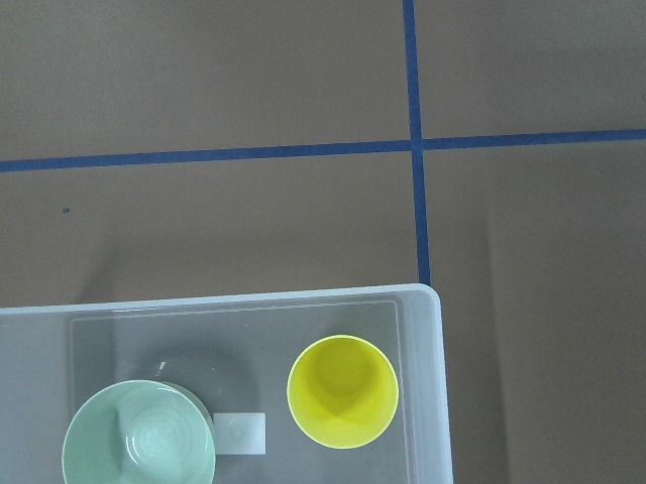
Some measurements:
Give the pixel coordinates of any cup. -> (x=343, y=392)
